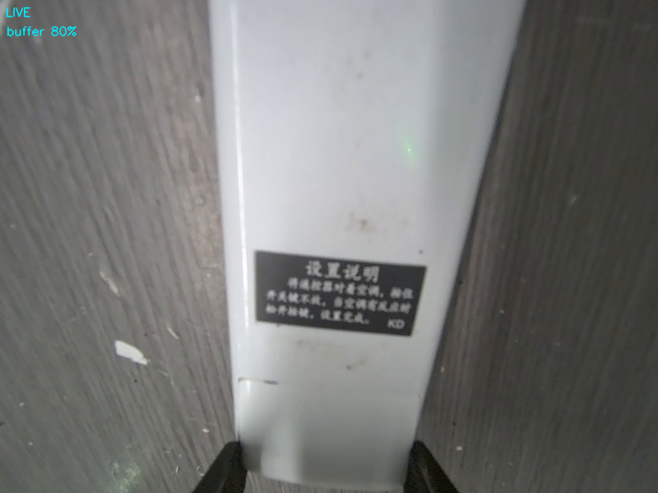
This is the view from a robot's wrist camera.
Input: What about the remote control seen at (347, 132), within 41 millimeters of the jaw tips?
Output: no
